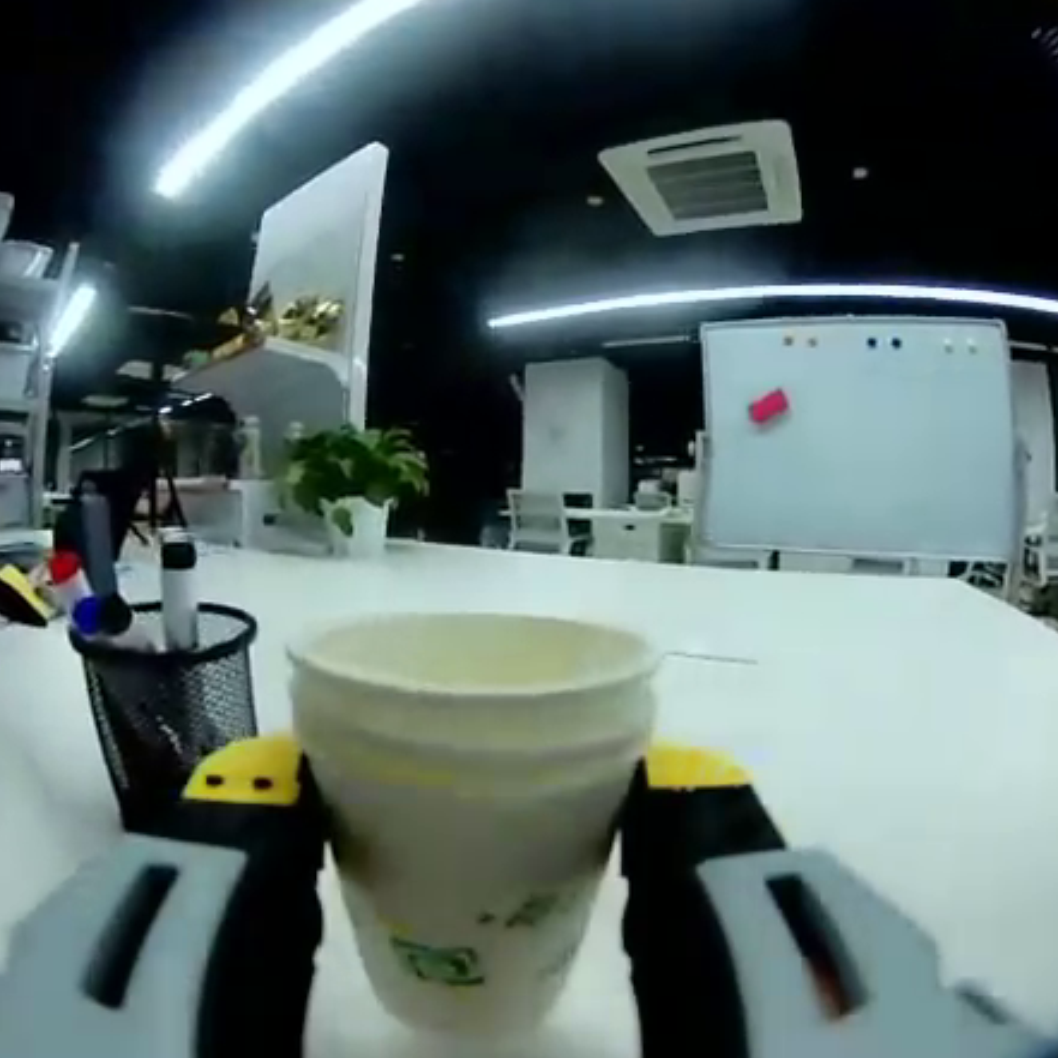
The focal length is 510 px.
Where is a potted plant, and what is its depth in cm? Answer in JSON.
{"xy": [346, 473], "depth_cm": 103.5}
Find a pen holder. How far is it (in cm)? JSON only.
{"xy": [164, 706], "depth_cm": 14.9}
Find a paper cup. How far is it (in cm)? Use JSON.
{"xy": [473, 742], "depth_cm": 5.9}
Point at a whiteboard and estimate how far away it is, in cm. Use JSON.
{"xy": [884, 459], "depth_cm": 92.2}
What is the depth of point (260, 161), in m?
2.285
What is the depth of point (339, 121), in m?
2.024
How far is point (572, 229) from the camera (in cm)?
311.0
